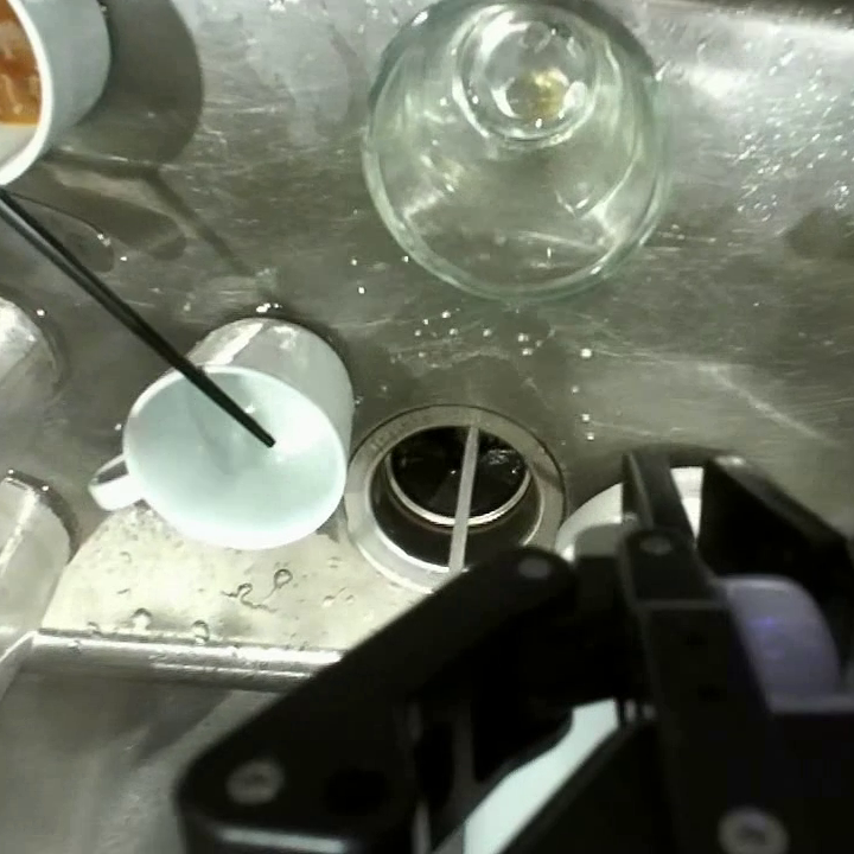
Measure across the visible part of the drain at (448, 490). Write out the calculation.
Physical size: about 11.3 cm
Endpoints: (349, 528), (546, 453)
Size in the image = sqrt((546 - 349)^2 + (528 - 453)^2) = 211 px
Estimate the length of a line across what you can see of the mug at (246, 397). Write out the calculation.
Physical size: about 10.0 cm
Endpoints: (198, 540), (273, 320)
Size in the image = sqrt((273 - 198)^2 + (540 - 320)^2) = 232 px
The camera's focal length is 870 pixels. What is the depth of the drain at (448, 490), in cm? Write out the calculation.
Distance from the camera = focal length * physical size / size in the image = 870 * 11.3 / 211 = 46.6 cm
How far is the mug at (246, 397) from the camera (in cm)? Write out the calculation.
Distance from the camera = focal length * physical size / size in the image = 870 * 10.0 / 232 = 37.5 cm
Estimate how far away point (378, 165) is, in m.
0.246
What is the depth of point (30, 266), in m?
0.384
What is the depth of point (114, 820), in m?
0.527
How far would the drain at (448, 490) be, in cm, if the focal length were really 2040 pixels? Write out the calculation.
Distance from the camera = focal length * physical size / size in the image = 2040 * 11.3 / 211 = 109.3 cm
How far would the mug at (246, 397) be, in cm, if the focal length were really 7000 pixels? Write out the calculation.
Distance from the camera = focal length * physical size / size in the image = 7000 * 10.0 / 232 = 301.7 cm
